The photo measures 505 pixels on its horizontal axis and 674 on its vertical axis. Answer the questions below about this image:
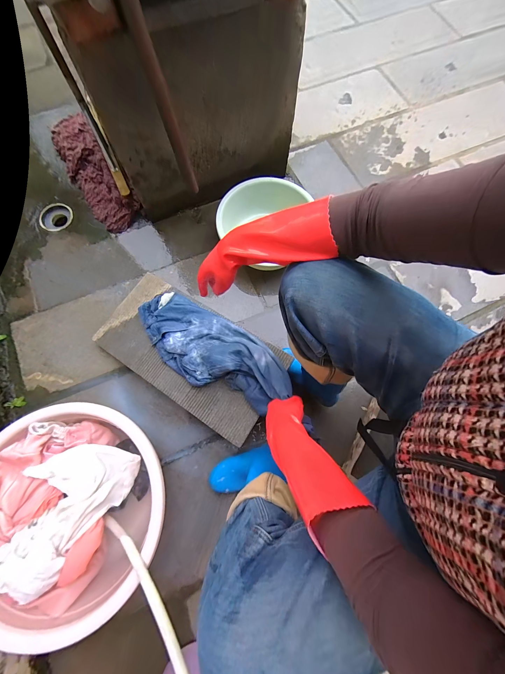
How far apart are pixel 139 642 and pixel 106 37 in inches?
59.30

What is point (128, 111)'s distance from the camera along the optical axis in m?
0.615

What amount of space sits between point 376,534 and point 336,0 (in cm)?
264.5

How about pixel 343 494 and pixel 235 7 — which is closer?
pixel 343 494

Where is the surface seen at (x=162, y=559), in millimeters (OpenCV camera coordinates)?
(-248, 615, 667)

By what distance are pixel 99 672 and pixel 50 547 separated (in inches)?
17.90

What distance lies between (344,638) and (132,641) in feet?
2.610

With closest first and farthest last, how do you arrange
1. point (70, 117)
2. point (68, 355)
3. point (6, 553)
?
point (6, 553), point (68, 355), point (70, 117)

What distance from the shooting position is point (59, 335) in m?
0.822

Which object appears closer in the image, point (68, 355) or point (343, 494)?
point (343, 494)

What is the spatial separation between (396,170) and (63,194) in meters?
1.435

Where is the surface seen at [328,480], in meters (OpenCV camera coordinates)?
(0.107, 0.201, 0.339)

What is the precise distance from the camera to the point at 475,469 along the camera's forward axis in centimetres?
17.7

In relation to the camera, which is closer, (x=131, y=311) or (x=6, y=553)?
(x=6, y=553)

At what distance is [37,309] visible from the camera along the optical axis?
2.764 feet

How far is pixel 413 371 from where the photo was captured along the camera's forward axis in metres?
0.373

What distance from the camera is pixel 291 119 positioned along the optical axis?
0.828 metres

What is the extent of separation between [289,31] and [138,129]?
45.7 centimetres

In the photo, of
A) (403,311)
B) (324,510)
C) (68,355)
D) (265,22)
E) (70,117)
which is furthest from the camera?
(70,117)

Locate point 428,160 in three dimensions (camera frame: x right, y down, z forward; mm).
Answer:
(810, -811, 1112)

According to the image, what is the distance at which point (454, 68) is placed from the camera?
137.5 cm

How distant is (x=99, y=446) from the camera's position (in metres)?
0.578

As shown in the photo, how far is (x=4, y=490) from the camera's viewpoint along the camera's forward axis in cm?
53.5
